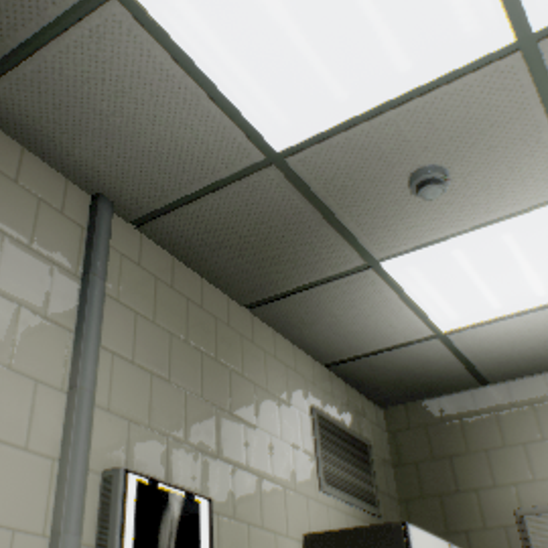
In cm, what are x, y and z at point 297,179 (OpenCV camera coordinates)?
(9, -42, 289)

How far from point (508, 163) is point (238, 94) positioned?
1.22 m

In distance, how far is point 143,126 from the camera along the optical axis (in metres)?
2.52

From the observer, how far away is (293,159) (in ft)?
9.03

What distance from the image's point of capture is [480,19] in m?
2.24

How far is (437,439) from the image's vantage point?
5.00 meters

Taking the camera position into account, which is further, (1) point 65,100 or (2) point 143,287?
(2) point 143,287

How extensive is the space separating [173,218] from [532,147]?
1.57 m

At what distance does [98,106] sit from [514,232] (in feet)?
6.85

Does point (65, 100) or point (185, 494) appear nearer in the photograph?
point (65, 100)

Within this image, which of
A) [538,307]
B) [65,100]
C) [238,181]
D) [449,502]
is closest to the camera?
[65,100]

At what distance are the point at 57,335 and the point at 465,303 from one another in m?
2.43

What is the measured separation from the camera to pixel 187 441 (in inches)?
115

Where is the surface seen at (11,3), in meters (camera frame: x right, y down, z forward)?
(-0.86, -0.89, 2.00)

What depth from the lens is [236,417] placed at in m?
3.35

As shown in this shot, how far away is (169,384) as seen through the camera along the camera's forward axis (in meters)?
2.93

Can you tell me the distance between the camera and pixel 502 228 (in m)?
3.29

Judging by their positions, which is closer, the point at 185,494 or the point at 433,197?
the point at 185,494

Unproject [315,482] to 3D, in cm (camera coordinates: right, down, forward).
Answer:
(22, 120, 389)

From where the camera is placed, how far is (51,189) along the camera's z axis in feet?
8.62

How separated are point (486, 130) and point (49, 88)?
5.63 feet

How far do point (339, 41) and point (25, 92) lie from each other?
1162 mm

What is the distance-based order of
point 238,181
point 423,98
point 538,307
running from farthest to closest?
1. point 538,307
2. point 238,181
3. point 423,98
